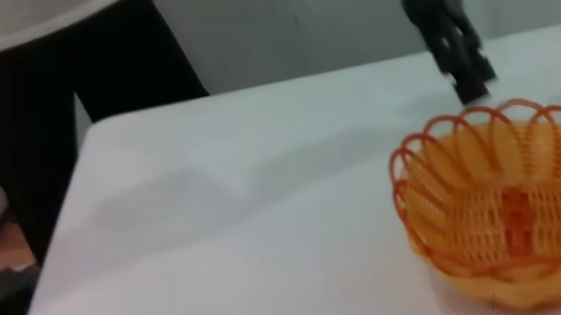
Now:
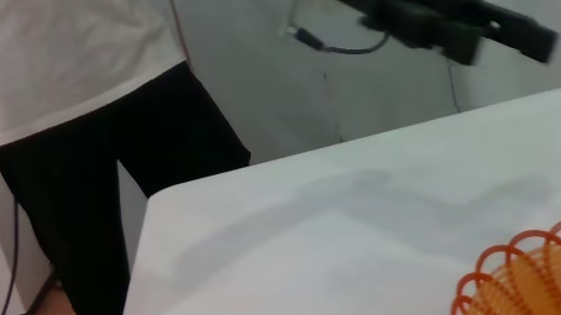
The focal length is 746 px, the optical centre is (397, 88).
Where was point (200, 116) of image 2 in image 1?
[160, 48]
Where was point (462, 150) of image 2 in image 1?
[429, 86]
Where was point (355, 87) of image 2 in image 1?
[324, 25]
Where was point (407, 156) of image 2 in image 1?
[370, 91]
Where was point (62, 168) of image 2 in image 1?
[11, 96]
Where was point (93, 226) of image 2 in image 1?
[45, 157]
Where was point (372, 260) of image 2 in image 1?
[327, 196]
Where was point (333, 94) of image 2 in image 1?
[301, 32]
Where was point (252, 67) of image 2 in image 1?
[218, 0]
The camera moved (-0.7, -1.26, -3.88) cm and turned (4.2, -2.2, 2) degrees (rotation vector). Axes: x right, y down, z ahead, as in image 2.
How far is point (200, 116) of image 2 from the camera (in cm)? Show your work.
In image 1: (160, 48)
Lens distortion: small
With the camera's turn undone = (160, 48) rotated by (-4.2, 2.2, -2) degrees = (191, 111)
Disparity in x = 191 - 200 = -9 px, too small to triangulate
Depth ≈ 147.1 cm
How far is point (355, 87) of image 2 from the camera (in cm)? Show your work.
In image 1: (324, 25)
Lens distortion: small
With the camera's turn undone = (324, 25) rotated by (-4.2, 2.2, -2) degrees = (352, 82)
Disparity in y = 82 - 87 = -5 px, too small to triangulate
Depth ≈ 220.4 cm
